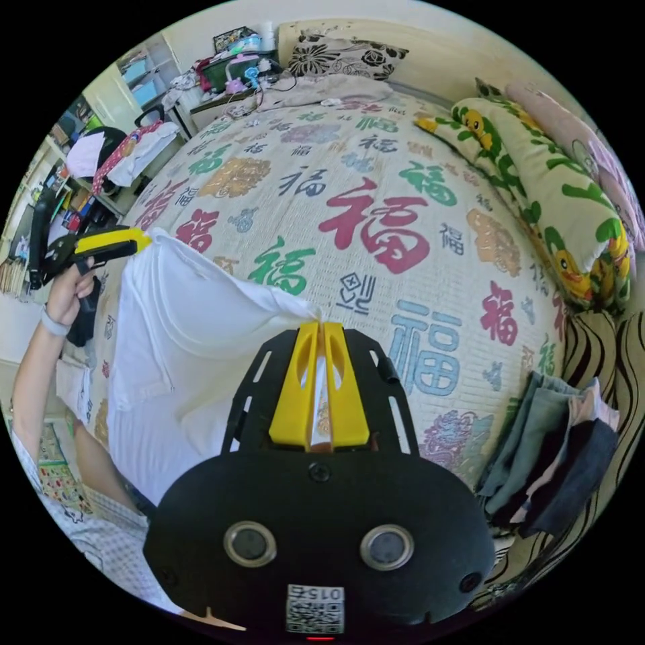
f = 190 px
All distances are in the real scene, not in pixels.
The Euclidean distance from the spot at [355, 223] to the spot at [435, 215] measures 0.17 m.
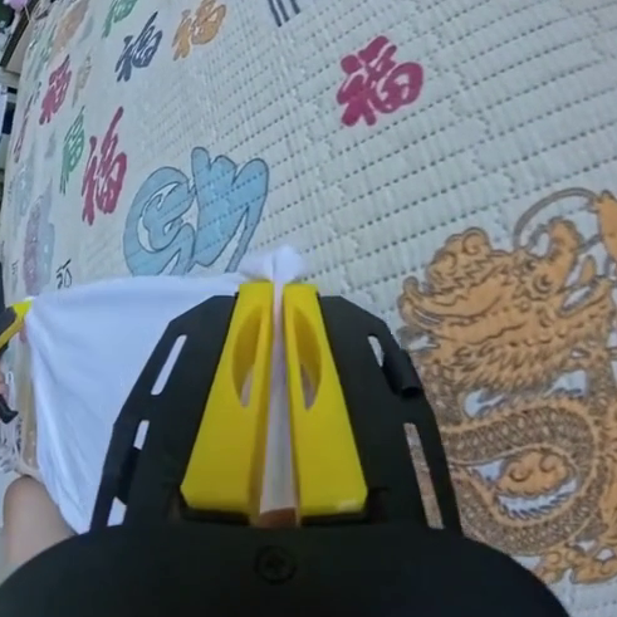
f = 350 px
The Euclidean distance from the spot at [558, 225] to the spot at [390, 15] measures 0.12 m.
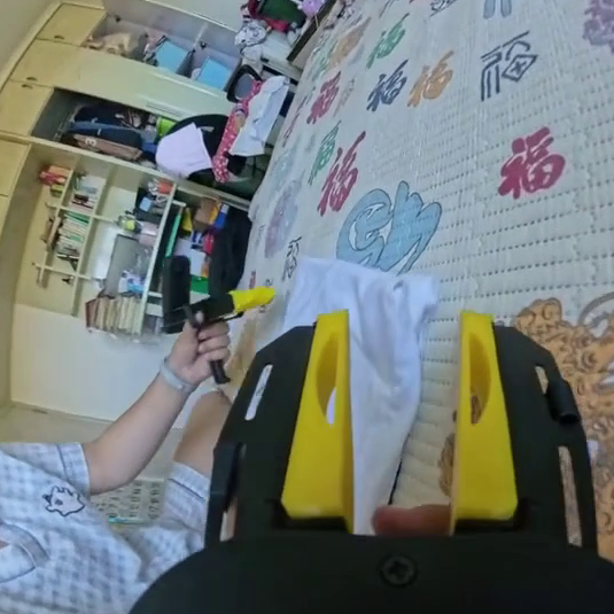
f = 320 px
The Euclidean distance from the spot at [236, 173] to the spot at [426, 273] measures 1.52 m.
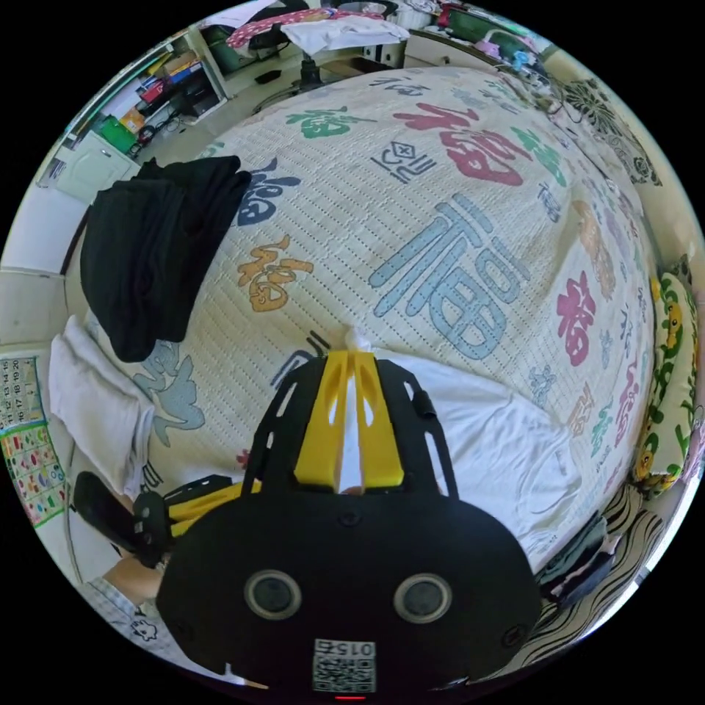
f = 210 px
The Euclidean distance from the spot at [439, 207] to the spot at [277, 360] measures 0.20 m.
